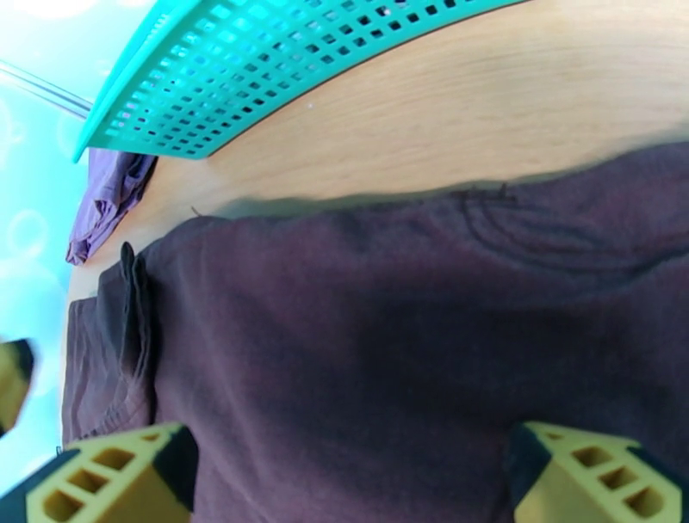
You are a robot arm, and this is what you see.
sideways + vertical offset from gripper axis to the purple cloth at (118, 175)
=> left 24.0cm and up 3.4cm
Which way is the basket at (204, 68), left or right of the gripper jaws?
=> left
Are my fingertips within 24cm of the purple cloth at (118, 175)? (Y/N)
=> N
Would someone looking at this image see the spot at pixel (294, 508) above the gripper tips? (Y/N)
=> N
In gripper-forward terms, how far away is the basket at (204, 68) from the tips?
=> roughly 12.6cm
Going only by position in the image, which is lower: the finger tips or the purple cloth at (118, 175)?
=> the finger tips
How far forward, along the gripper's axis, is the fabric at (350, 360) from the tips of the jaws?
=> roughly 4.0cm
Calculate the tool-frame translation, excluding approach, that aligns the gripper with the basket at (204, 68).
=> left 7.9cm and up 10.8cm
